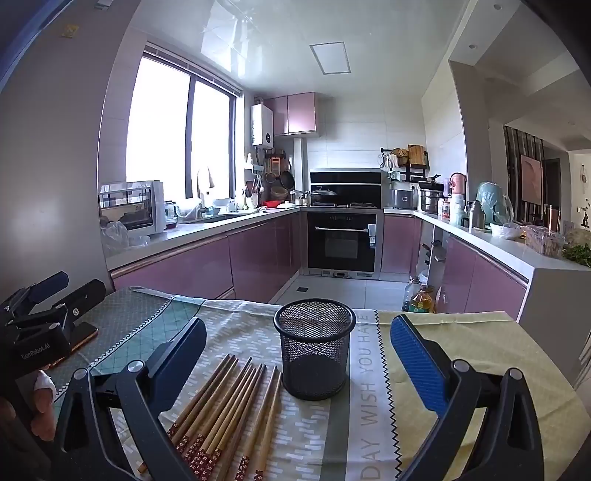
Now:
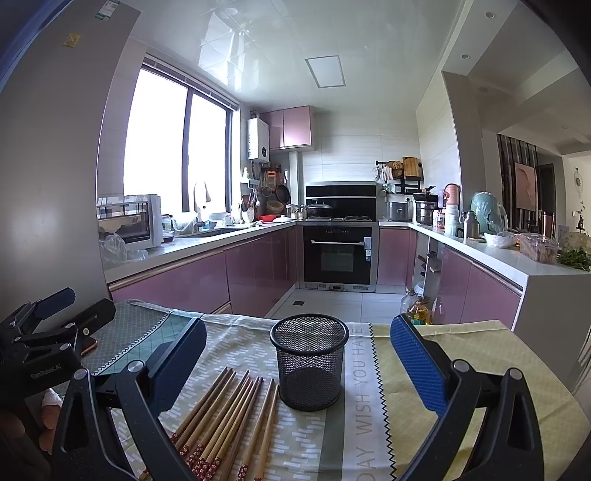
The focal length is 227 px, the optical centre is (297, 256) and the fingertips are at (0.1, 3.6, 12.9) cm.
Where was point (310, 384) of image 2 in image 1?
[314, 372]
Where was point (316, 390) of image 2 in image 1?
[320, 378]
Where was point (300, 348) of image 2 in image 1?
[305, 334]
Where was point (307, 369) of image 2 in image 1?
[312, 356]
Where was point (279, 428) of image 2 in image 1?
[282, 418]
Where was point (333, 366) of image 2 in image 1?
[338, 353]
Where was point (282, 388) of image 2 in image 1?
[286, 376]
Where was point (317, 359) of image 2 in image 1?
[322, 346]
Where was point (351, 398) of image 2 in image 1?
[356, 387]
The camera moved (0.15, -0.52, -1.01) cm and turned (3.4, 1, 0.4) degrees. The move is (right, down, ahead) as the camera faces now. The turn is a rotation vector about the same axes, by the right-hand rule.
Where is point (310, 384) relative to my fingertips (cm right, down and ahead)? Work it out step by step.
In image 1: (314, 372)
Lens distortion: too large to triangulate
Estimated depth: about 21.9 cm
Right of the camera: about 1.4 cm
Down from the camera: about 13.9 cm
Offset = (right, down, depth) - fingertips = (1.4, 13.9, 21.9) - (0.1, 3.6, 12.9) = (1.3, 10.3, 9.0) cm
If I closed now, would that point be between the fingertips? no
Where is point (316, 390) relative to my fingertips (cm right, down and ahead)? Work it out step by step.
In image 1: (320, 378)
Lens distortion: too large to triangulate
Estimated depth: about 22.2 cm
Right of the camera: about 2.1 cm
Down from the camera: about 15.0 cm
Offset = (right, down, depth) - fingertips = (2.1, 15.0, 22.2) - (0.1, 3.6, 12.9) = (2.0, 11.4, 9.3) cm
If I closed now, would that point be between the fingertips? no
